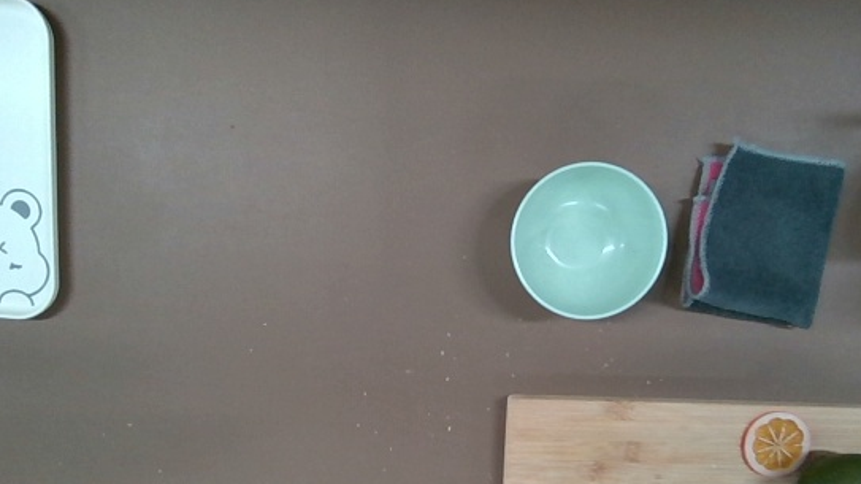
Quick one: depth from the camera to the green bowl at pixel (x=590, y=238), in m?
It's about 0.508 meters away.
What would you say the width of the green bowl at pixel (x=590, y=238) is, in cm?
That'd be about 11.9 centimeters.
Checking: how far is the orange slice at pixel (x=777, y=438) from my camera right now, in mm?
That's 524 millimeters.
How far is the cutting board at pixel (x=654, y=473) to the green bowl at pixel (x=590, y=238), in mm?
It comes to 212 millimeters.
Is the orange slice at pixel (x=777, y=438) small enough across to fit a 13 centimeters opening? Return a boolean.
True
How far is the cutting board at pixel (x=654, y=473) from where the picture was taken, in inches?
It's about 21.0 inches away.
